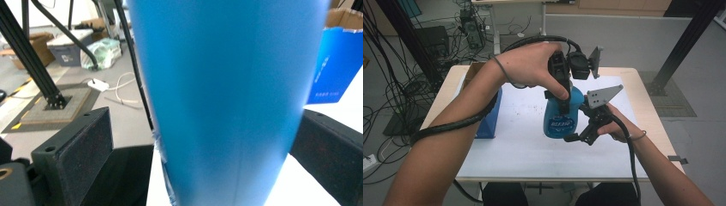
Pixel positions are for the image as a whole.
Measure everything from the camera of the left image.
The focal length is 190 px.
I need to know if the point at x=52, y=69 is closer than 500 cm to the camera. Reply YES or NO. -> YES.
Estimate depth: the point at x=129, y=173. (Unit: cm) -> 41.2
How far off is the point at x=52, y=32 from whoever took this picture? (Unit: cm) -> 286.4
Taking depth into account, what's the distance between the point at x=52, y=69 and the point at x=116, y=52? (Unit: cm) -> 78.3
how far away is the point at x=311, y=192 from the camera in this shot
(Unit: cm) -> 25.9
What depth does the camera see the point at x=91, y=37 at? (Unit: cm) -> 241.9
